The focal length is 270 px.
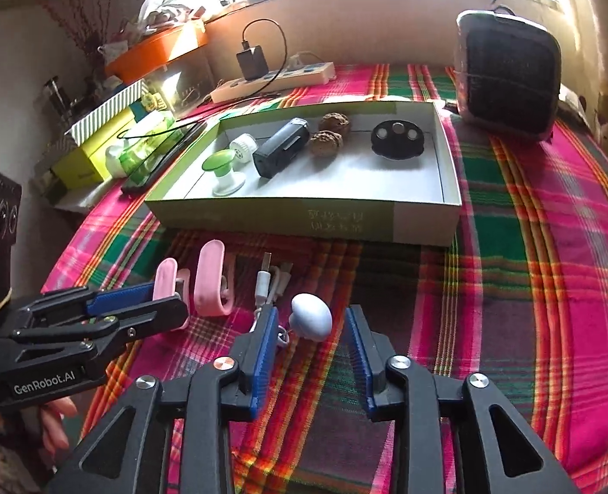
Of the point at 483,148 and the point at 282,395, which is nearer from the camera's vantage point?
the point at 282,395

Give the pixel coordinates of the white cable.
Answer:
(267, 290)

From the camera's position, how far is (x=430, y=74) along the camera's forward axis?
35.4 centimetres

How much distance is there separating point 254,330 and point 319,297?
0.198 ft

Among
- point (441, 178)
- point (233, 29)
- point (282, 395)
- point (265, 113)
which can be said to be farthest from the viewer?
point (233, 29)

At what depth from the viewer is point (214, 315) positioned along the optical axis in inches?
5.76

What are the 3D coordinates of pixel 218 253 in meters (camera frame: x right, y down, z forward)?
(-0.053, 0.004, 0.159)

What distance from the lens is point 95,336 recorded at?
0.089 m

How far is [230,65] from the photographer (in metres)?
0.554

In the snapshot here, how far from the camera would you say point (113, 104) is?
0.356 m

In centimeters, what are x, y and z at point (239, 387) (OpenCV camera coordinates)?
(-2.0, 4.3, 7.1)

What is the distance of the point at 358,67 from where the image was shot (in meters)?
0.432

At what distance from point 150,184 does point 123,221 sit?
0.063 m

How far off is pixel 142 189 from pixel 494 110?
41.8 cm

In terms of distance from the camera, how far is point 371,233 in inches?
6.15

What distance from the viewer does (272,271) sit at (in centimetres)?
16.1

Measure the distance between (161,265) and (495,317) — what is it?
20.9 cm

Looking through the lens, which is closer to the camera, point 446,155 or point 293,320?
point 293,320
